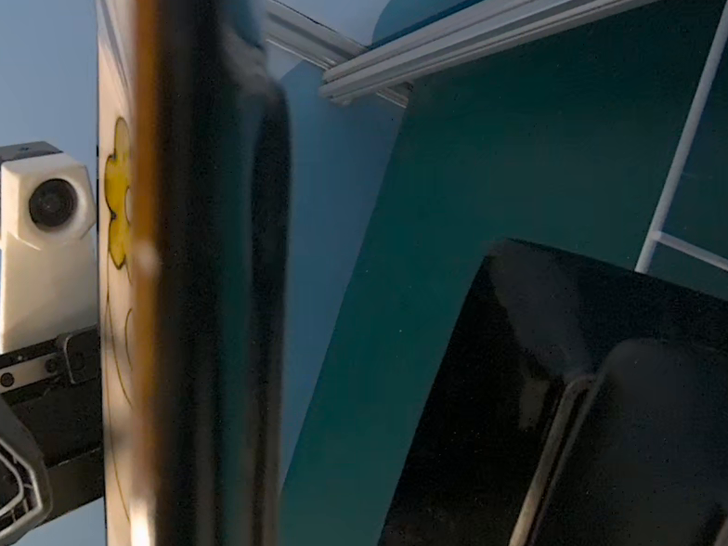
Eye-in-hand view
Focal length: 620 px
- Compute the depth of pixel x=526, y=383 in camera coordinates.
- about 233 mm
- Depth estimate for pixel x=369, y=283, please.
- about 744 mm
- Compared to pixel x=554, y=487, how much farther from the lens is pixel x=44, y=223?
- about 47 mm
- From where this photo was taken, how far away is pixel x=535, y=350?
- about 234 mm
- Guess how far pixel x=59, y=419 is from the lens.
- about 248 mm
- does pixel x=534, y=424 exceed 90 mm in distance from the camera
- yes
